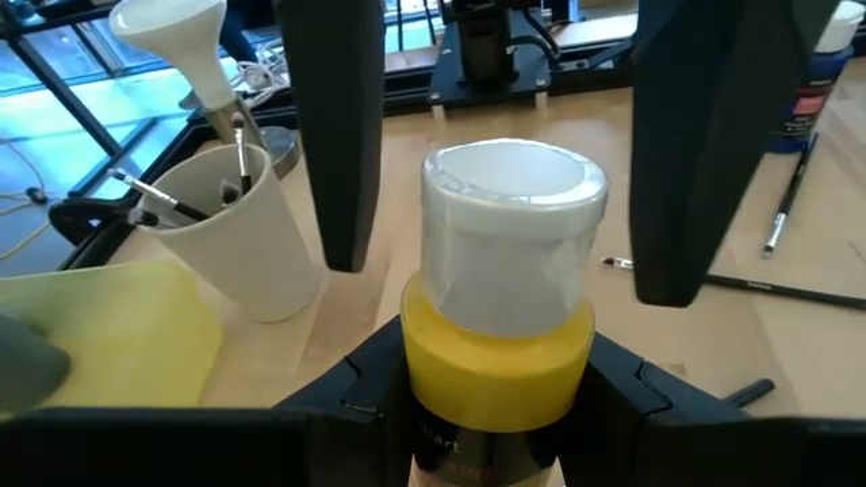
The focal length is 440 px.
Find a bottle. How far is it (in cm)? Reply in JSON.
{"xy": [497, 310], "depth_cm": 6.4}
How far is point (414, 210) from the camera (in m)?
0.375
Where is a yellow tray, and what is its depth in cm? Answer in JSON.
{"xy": [125, 315], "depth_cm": 34.3}
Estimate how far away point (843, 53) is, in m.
0.279
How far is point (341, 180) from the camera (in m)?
0.063
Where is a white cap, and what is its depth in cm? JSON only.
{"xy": [516, 191], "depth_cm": 5.8}
